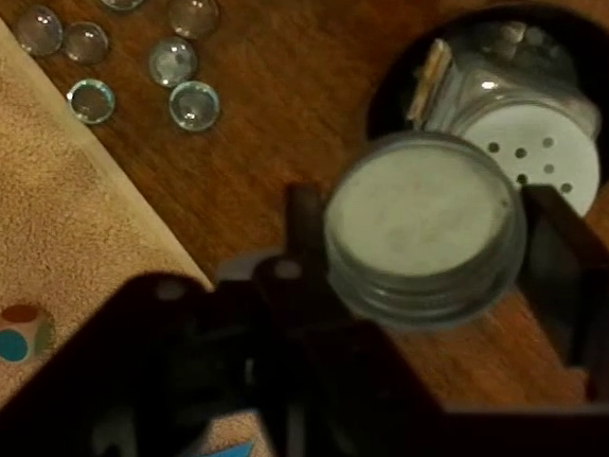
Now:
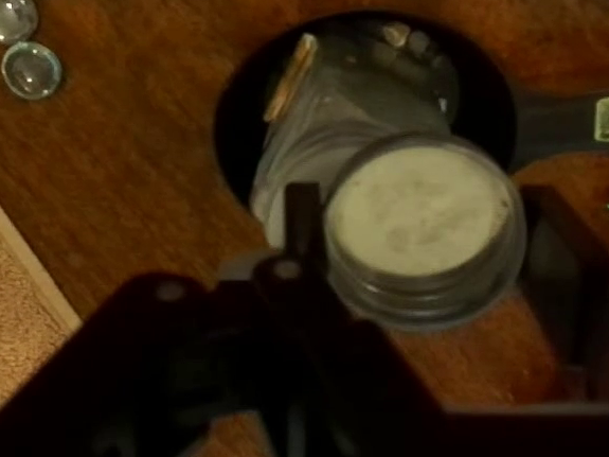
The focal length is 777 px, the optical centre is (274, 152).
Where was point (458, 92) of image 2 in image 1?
[575, 76]
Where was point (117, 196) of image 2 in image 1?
[274, 211]
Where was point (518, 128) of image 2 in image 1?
out of view
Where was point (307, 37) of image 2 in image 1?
[439, 42]
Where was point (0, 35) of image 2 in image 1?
[165, 79]
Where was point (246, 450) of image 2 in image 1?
hidden
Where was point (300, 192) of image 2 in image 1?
on the gripper
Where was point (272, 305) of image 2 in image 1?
on the gripper
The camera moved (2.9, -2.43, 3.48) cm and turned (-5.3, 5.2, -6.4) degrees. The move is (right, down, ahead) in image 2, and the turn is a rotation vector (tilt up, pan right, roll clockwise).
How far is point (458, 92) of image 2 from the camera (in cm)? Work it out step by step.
Match in image 1: (575, 76)
Lens distortion: small
Without the rotation = (575, 76) rotated by (5.3, -5.2, 6.4) degrees = (510, 36)
Disparity in y = 36 - 92 = -56 px
Pixels from centre = 36 - 152 = -116 px
Depth = (focal length * move down - pixels from centre * move ahead) / disparity = (777 * (-2.43) - (-116) * 3.48) / (-56) = (-1888.11 - (-403.68)) / (-56) = -1484.43 / (-56) = 26.5 cm
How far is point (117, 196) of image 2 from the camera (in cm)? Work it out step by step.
Match in image 1: (274, 211)
Lens distortion: small
Without the rotation = (274, 211) rotated by (5.3, -5.2, 6.4) degrees = (201, 135)
Disparity in x = 201 - 117 = 84 px
Pixels from centre = 201 - 274 = -73 px
Depth = (focal length * move right - pixels from centre * move ahead) / disparity = (777 * 2.9 - (-73) * 3.48) / 84 = (2253.3 - (-254.04)) / 84 = 2507.34 / 84 = 29.8 cm
